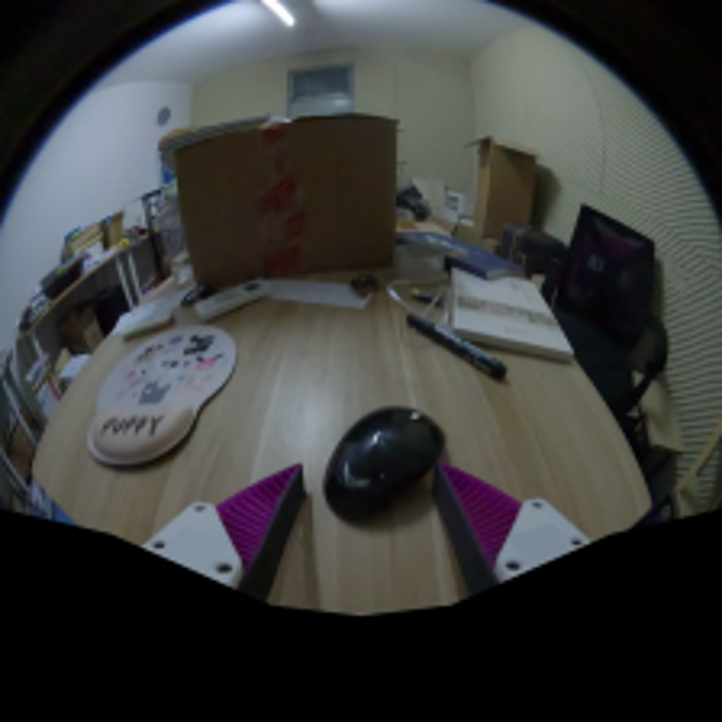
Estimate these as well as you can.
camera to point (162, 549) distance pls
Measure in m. 0.057
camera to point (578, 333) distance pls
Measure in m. 0.876
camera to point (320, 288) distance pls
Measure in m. 0.473
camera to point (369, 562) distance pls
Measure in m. 0.148
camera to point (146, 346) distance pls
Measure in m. 0.345
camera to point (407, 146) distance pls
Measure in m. 2.823
